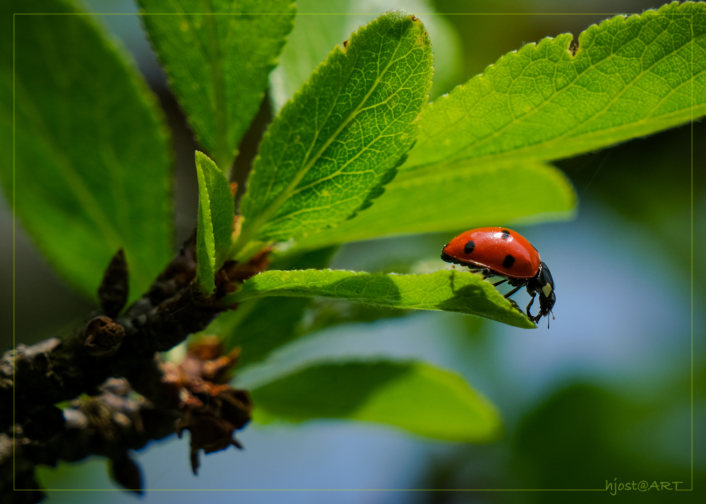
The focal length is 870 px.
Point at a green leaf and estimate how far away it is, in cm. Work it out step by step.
Location: (389, 290)
Opposite edges: (226, 297), (533, 325)
Size in the image = √((533 - 226)² + (325 - 297)²) = 308 px
Actual size ≈ 1.9 cm
Distance = focal length · actual size / size in the image = 870 · 1.9 / 308 = 5.4 cm
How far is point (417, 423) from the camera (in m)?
0.079
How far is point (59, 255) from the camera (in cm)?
7.8
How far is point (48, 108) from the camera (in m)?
0.075
